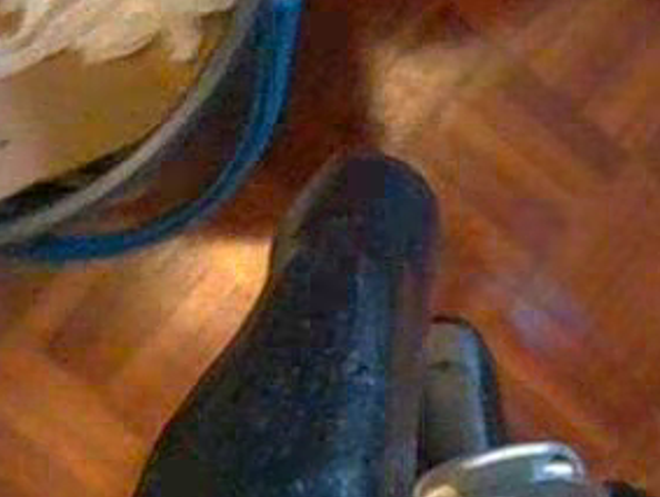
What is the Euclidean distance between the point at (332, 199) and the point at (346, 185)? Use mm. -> 3mm
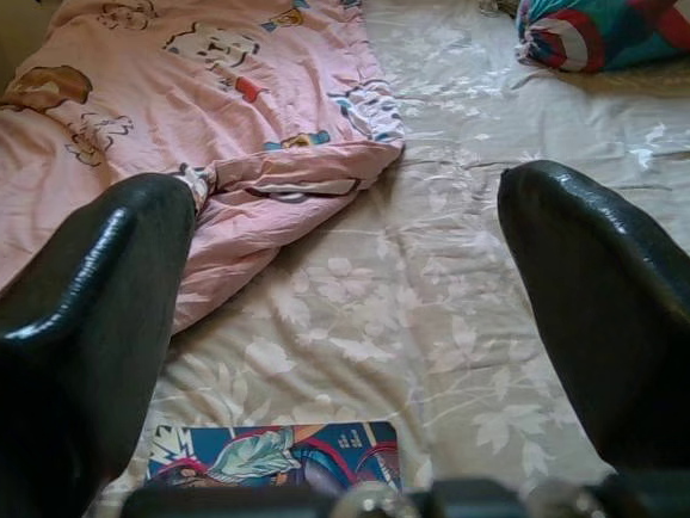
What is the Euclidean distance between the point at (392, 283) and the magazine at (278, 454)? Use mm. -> 172mm
